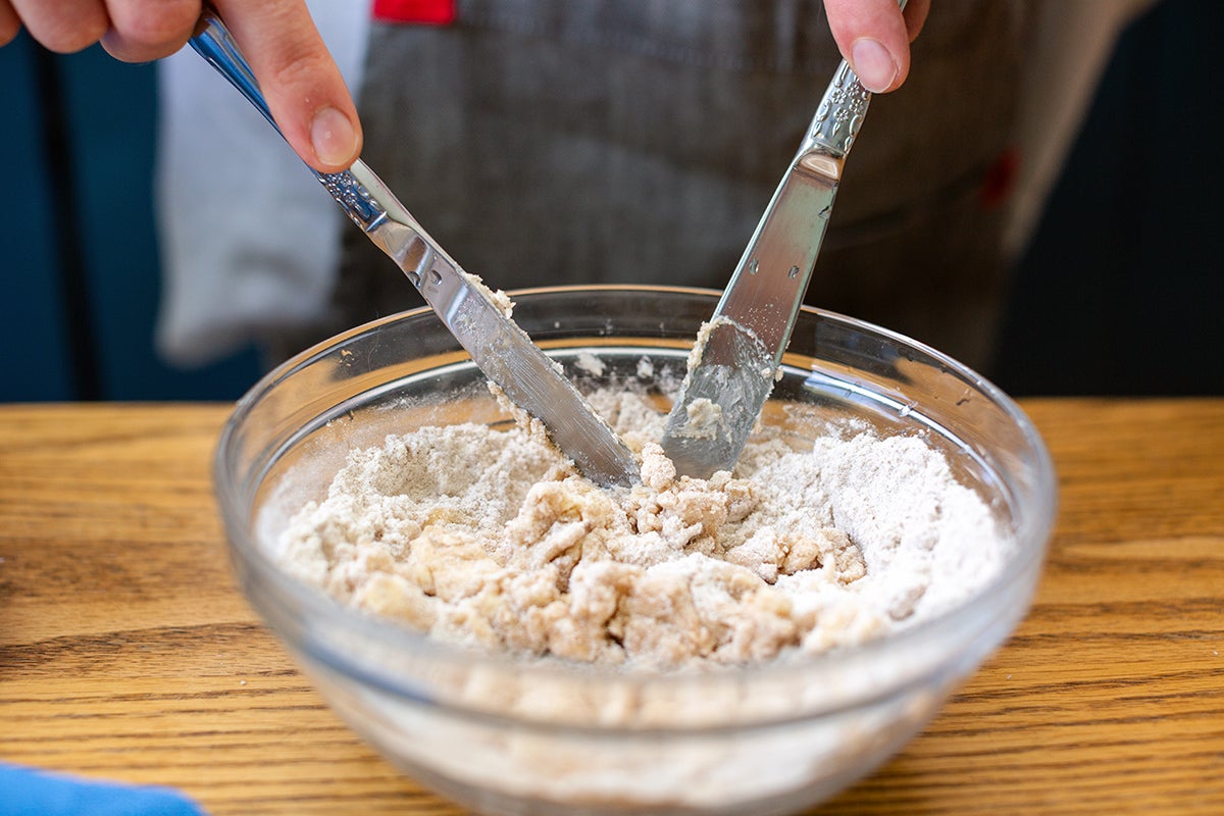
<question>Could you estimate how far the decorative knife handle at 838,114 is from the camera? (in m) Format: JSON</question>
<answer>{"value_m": 0.482}</answer>
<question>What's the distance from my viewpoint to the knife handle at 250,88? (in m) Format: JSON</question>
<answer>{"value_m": 0.449}</answer>
